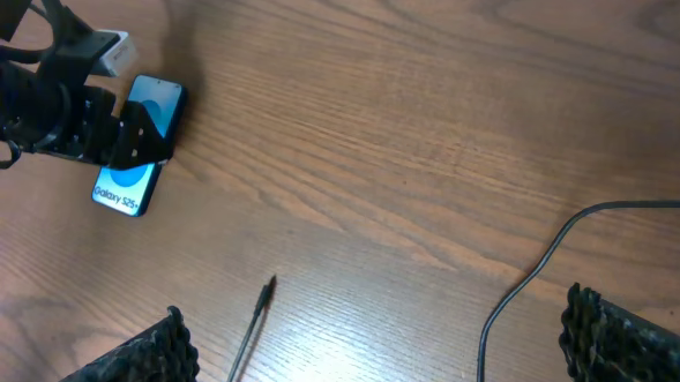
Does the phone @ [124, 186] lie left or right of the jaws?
left
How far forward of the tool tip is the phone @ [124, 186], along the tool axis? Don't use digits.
thirty-one centimetres
